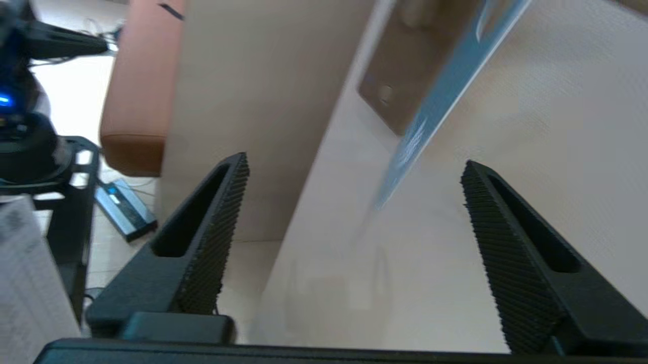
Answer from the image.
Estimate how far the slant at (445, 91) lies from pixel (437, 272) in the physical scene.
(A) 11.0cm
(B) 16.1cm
B
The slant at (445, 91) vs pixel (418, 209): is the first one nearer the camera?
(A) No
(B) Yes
B
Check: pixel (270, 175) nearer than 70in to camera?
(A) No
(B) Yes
B
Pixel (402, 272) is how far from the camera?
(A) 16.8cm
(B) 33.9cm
B
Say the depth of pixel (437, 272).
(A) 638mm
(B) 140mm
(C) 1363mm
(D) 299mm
D
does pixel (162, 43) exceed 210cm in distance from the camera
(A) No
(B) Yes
A
